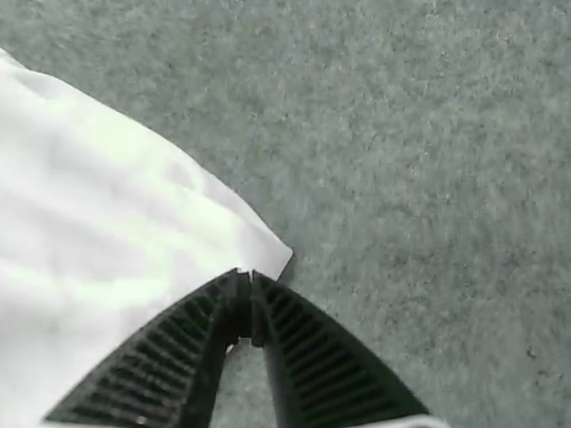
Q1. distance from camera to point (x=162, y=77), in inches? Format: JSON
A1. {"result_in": 7.3}

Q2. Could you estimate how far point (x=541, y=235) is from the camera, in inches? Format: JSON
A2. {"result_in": 7.4}

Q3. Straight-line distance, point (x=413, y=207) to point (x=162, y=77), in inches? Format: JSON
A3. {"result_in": 4.3}

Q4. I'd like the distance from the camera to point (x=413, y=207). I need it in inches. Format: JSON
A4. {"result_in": 7.4}

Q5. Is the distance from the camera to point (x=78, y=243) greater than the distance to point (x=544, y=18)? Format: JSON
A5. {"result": false}

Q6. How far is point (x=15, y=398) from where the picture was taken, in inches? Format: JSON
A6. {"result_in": 6.2}

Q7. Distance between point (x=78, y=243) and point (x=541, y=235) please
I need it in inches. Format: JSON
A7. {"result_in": 6.8}

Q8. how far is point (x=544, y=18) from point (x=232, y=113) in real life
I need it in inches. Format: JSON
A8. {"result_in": 5.1}

